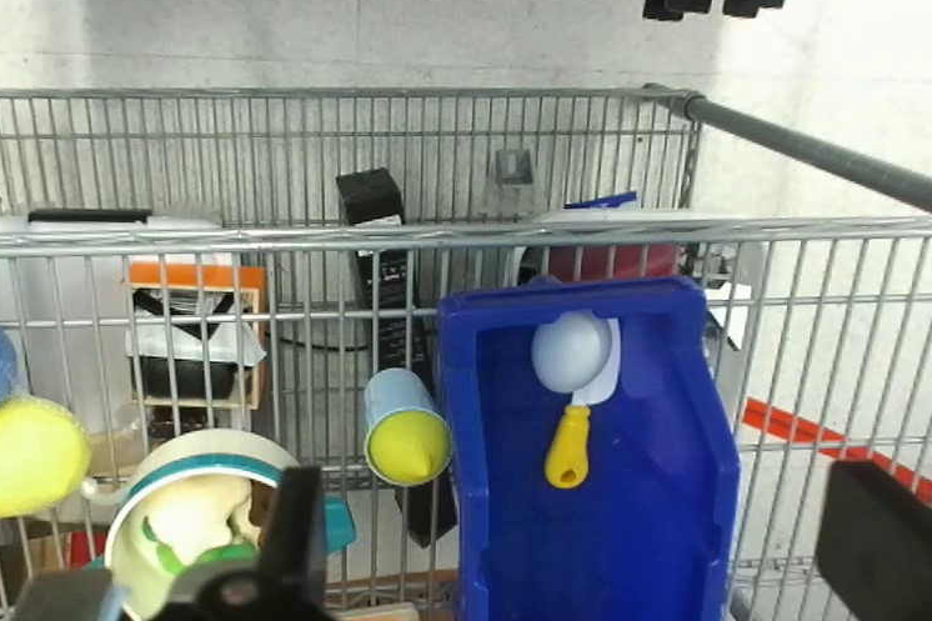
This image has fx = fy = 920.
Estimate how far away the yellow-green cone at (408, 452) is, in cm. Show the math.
Real size ≈ 4.0 cm
Edges: (408, 410), (408, 485)
Size in pixels = 485 − 410 = 75 px
Depth = focal length × real size ÷ size in pixels = 920 × 4.0 ÷ 75 = 49.1 cm
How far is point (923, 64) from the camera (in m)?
1.235
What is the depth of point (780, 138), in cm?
91.8
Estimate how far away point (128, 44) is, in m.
1.104
